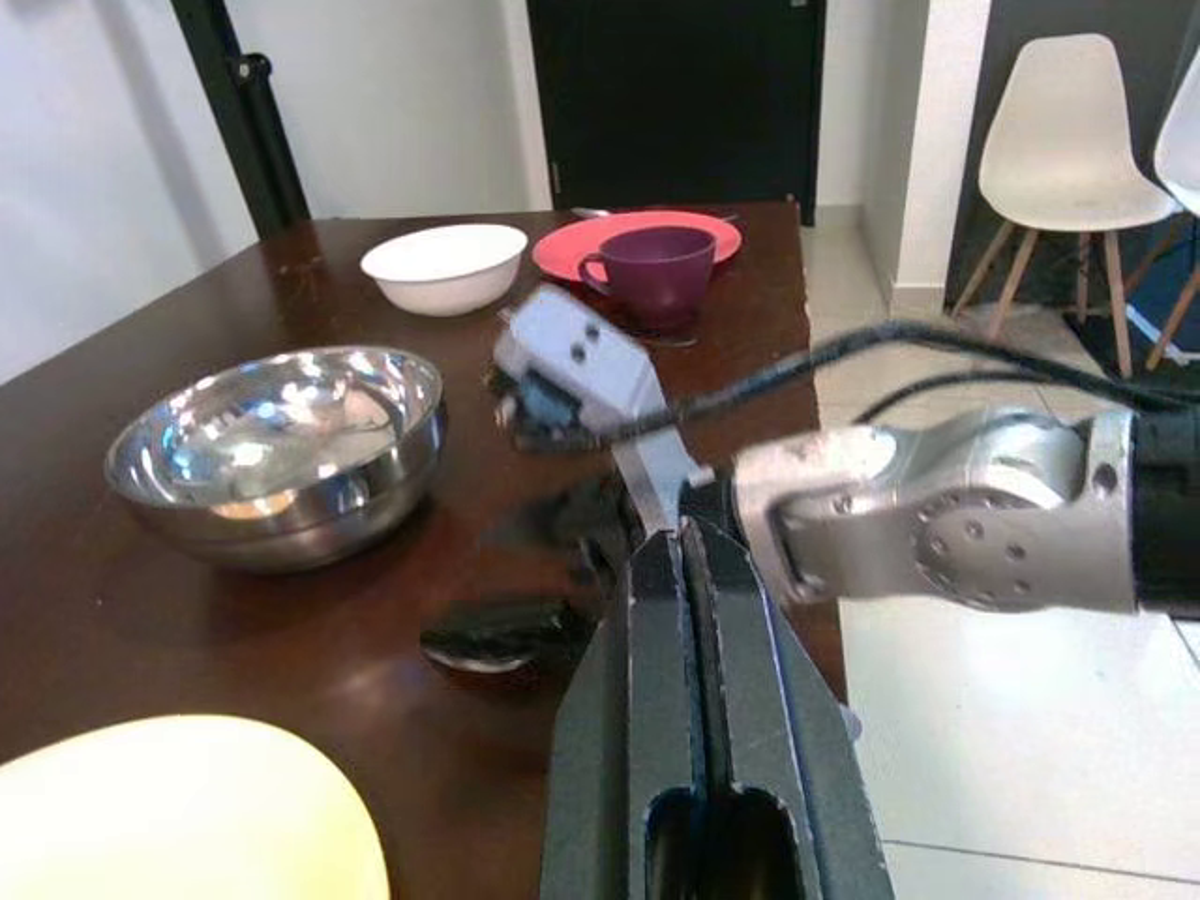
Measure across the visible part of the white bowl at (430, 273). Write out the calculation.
Physical size ~ 12.2 cm
Edge pixels: (378, 281), (519, 261)
Size in the image = sqrt((519 - 378)**2 + (281 - 261)**2) = 142 px
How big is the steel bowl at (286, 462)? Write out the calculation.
Physical size ~ 15.4 cm
Edge pixels: (111, 487), (443, 440)
Size in the image = sqrt((443 - 111)**2 + (487 - 440)**2) = 335 px
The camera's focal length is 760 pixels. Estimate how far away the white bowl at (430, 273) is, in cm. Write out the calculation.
Depth = focal length * physical size / size in the image = 760 * 12.2 / 142 = 65.3 cm
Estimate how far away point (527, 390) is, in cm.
24.7
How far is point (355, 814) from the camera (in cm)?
25.3
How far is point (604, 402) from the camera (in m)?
0.251
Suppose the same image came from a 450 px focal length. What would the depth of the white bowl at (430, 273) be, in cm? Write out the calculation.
Depth = focal length * physical size / size in the image = 450 * 12.2 / 142 = 38.7 cm
